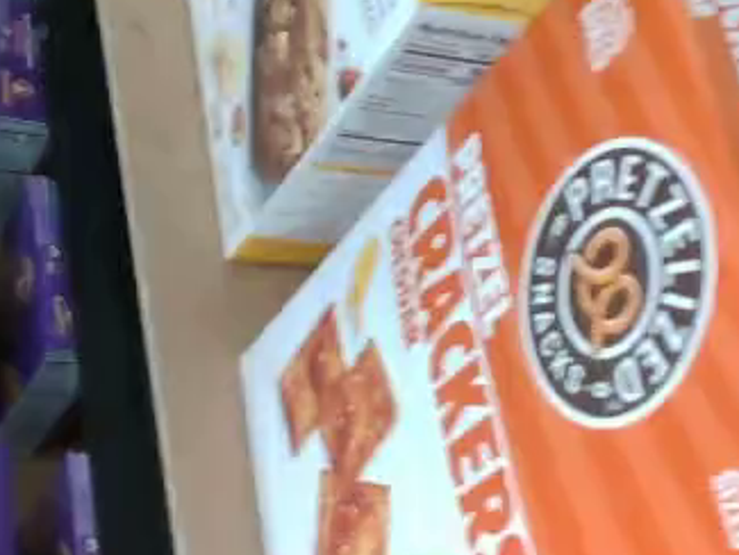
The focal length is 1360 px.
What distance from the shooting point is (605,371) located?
265mm

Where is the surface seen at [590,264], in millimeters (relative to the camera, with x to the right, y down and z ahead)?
(43, -2, 272)

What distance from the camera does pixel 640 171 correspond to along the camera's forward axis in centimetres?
26.2

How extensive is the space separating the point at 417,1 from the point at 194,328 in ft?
0.44

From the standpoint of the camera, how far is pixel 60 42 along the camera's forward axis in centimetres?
51.4

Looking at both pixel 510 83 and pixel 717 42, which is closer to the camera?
pixel 717 42

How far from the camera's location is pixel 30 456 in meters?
1.06

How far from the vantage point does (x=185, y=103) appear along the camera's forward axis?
47.0 centimetres

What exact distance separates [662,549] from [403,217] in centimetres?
12.3

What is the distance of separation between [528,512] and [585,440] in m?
0.02

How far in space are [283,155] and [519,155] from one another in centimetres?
12.5

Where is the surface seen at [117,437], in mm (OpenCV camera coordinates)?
(-82, 52, 442)

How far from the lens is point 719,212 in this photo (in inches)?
9.61

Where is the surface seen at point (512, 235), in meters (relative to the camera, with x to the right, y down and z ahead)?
(0.031, -0.009, 0.297)

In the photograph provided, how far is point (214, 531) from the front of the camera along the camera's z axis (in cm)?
39.6

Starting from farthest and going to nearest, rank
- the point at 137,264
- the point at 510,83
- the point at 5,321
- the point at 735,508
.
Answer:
the point at 5,321
the point at 137,264
the point at 510,83
the point at 735,508

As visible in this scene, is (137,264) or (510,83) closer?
(510,83)

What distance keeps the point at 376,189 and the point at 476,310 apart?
0.12 meters

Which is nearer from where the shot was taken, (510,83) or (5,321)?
(510,83)

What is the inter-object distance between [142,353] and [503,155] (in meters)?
0.17

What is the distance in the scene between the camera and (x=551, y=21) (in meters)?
0.29

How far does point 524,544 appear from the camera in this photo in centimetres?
28.4

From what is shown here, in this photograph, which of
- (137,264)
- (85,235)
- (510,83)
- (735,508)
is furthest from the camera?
(85,235)
